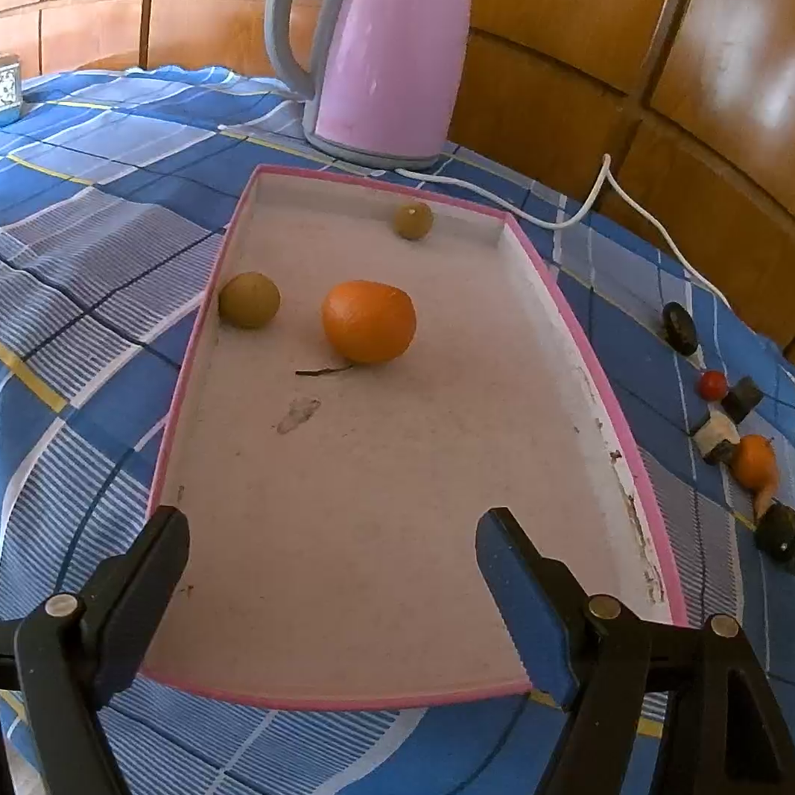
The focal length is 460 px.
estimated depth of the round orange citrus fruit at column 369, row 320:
19 centimeters
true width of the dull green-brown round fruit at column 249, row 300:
3 centimeters
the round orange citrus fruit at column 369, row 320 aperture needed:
4 centimeters
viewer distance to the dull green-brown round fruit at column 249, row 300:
21 centimeters
